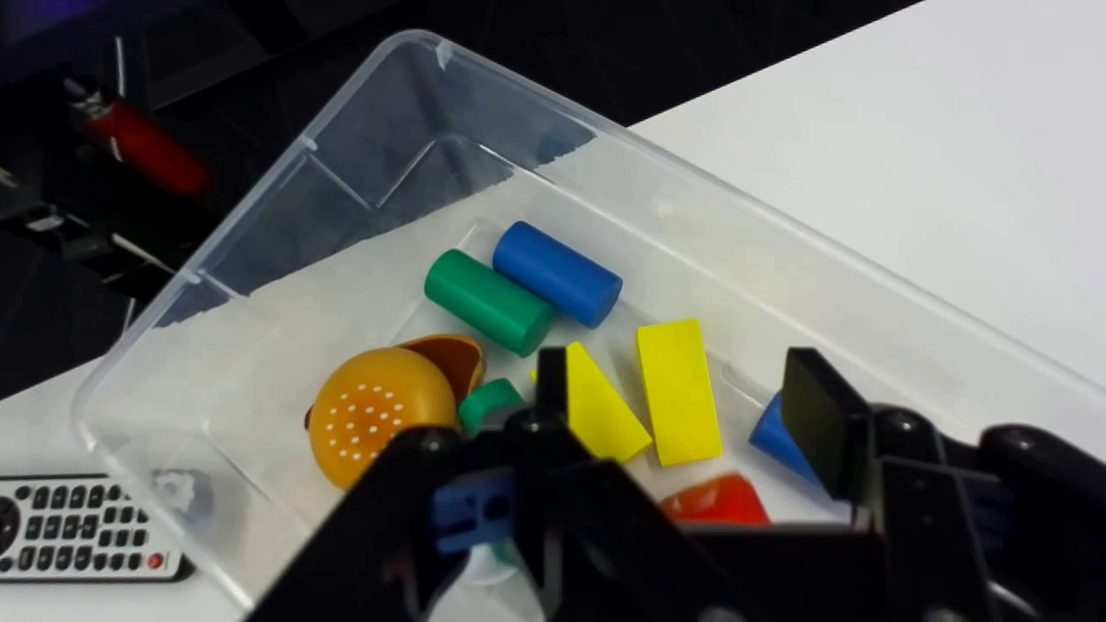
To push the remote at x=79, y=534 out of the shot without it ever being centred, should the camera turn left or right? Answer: right
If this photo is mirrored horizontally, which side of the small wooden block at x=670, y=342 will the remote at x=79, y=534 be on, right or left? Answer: right
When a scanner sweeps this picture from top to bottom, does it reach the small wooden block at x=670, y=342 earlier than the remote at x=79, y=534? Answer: yes
